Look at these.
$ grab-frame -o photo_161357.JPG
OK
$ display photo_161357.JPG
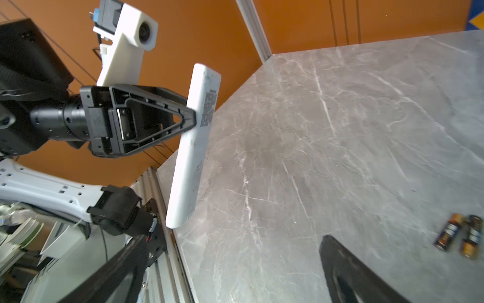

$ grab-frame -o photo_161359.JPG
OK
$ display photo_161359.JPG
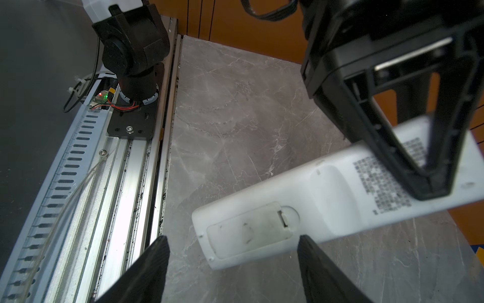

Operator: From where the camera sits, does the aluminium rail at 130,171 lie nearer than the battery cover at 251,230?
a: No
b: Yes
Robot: a
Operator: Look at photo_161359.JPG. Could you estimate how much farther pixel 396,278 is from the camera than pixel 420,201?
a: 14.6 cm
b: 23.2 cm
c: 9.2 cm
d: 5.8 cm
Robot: b
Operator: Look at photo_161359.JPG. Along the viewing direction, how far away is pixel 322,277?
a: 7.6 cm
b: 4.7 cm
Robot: a
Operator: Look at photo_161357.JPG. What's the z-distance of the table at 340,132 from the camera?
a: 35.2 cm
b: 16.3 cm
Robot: a
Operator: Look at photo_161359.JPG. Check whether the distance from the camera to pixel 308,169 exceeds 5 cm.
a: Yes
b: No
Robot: a
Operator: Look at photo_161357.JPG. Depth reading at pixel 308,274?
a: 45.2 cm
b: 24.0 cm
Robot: b
